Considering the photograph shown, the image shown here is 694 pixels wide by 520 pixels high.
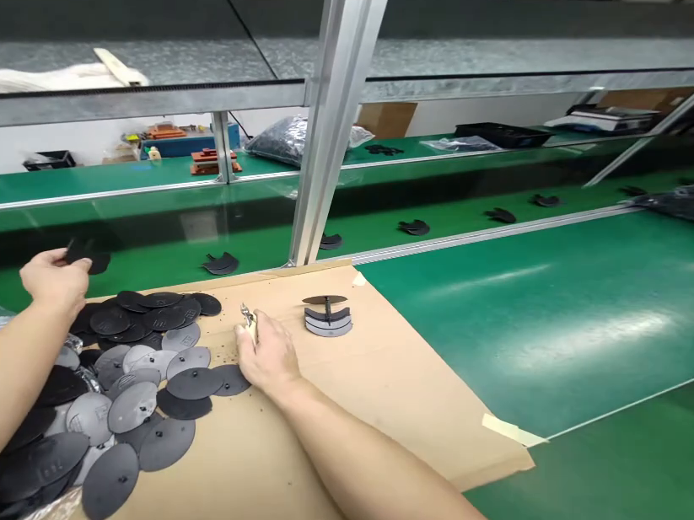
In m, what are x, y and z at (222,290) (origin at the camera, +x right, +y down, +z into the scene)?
(-0.230, 0.076, 0.457)

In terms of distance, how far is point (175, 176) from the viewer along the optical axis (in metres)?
1.129

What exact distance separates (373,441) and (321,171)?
0.416 m

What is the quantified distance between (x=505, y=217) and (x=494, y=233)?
0.127 metres

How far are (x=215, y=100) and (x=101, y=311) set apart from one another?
0.424 meters

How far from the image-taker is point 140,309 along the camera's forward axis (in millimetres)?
363

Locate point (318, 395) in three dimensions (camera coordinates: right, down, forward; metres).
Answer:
(-0.032, 0.208, 0.307)

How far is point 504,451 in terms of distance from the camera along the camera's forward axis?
0.376m

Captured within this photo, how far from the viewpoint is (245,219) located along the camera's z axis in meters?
1.523

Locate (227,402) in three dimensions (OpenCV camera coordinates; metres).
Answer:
(-0.149, 0.248, 0.306)

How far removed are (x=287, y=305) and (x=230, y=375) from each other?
0.175 metres

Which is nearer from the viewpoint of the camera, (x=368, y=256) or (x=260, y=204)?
(x=368, y=256)

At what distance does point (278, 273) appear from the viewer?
0.515 metres

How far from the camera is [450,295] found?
60.2 centimetres

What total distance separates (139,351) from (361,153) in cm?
137.6

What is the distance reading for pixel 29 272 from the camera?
0.209m

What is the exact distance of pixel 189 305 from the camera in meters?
0.391

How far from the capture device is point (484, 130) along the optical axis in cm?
172.1

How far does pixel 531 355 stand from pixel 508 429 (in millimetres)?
168
